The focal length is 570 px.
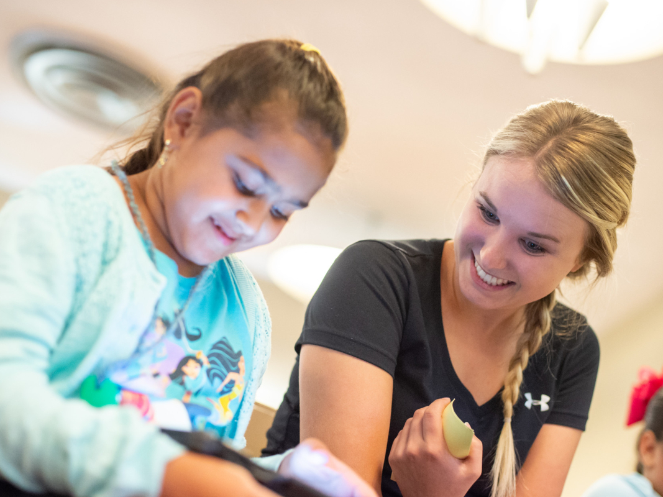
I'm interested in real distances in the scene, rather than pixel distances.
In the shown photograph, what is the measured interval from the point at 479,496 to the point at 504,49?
129 cm

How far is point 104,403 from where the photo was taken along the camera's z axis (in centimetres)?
56

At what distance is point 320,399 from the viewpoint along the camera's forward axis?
85 cm

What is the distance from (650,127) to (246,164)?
5.75ft

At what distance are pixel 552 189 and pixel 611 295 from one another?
2.16 m

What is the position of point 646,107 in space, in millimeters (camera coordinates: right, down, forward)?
(997, -448, 1830)

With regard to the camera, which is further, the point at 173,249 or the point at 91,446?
the point at 173,249

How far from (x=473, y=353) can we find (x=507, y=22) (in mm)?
845

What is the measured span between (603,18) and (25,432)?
1.40 m

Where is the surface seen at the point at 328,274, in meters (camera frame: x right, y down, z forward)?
(-0.01, 0.04, 0.99)

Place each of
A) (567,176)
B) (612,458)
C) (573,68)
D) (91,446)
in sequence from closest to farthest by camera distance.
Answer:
(91,446)
(567,176)
(573,68)
(612,458)

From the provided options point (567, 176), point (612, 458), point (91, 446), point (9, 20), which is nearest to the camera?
point (91, 446)

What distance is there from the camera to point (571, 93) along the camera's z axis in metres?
1.85

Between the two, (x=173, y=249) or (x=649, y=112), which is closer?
(x=173, y=249)

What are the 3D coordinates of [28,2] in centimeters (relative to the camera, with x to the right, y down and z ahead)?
(-111, -90, 205)

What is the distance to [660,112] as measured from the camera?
1.84m

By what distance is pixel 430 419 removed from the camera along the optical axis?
2.49 feet

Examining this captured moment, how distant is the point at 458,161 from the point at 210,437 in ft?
6.85

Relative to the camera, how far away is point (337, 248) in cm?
340

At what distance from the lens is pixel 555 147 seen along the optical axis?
941 mm

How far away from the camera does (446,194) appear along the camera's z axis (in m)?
2.66

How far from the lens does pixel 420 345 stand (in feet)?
3.16

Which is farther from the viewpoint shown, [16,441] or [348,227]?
[348,227]
